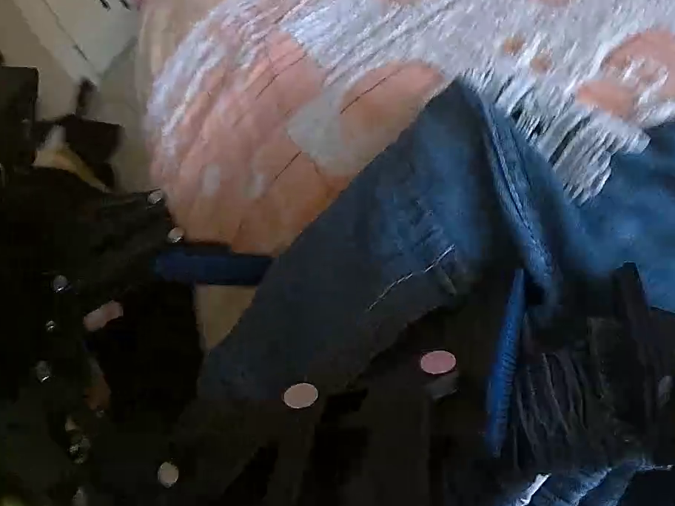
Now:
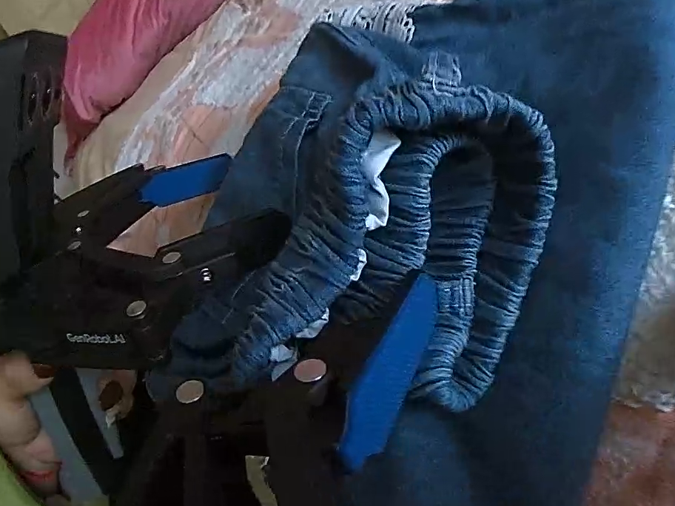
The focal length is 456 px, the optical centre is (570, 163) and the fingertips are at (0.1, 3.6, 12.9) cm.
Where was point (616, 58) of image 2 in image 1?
out of view
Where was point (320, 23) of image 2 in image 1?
[469, 86]
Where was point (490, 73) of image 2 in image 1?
out of view
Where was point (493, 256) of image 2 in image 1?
out of view
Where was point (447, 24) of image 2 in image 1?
[652, 188]
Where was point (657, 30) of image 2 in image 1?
out of view
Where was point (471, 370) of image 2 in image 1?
out of view
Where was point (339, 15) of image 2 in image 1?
[499, 80]
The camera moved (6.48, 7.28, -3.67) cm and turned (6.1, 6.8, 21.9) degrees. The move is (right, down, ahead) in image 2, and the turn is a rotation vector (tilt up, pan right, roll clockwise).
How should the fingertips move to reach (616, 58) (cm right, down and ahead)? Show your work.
In image 1: out of view, so can't triangulate
Depth by eye ≈ 14.3 cm
Right of the camera = (x − centre x) × depth ÷ focal length = (616 − 570) × 14.3 ÷ 456 = 1.4 cm
Down from the camera = (y − centre y) × depth ÷ focal length = (58 − 163) × 14.3 ÷ 456 = -3.3 cm
Offset = (right, down, depth) − fingertips = (1.4, -3.3, 14.3) − (0.1, 3.6, 12.9) = (1.3, -6.9, 1.4) cm
Is that point where the fingertips would close? no
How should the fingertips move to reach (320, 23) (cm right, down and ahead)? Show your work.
In image 1: (469, 86)
Lens distortion: too large to triangulate
Depth by eye ≈ 18.1 cm
Right of the camera ≈ -11.6 cm
Down from the camera ≈ -6.5 cm
Offset = (right, down, depth) − fingertips = (-11.6, -6.5, 18.1) − (0.1, 3.6, 12.9) = (-11.7, -10.1, 5.2) cm
Is that point where the fingertips would close? no
